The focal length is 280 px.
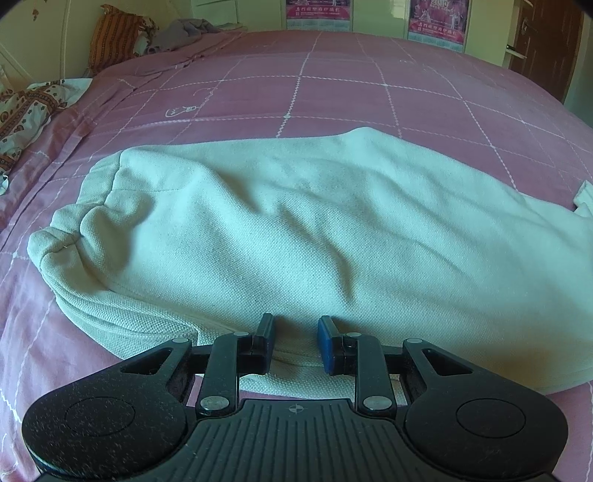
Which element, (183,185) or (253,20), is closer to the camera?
(183,185)

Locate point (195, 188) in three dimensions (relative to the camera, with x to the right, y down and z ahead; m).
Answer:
(-0.079, -0.042, 0.207)

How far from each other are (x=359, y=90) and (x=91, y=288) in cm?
45.4

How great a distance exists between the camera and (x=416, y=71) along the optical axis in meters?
0.49

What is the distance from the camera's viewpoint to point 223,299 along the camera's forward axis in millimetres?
161

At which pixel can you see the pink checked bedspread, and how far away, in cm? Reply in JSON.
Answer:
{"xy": [333, 92], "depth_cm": 40.4}

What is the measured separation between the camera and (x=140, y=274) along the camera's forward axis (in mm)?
172

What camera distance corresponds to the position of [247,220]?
18.6 cm

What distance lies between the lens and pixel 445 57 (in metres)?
0.76

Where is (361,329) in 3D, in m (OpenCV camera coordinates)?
(0.038, 0.050, 0.151)

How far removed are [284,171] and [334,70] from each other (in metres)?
0.36

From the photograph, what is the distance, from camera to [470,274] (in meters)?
0.18

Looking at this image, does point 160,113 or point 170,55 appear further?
point 170,55

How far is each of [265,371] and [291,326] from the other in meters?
0.05

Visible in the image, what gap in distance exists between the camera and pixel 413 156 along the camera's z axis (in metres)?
0.26

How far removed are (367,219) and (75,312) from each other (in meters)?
0.22

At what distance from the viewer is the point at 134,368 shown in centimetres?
7.1

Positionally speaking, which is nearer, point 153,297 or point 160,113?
point 153,297
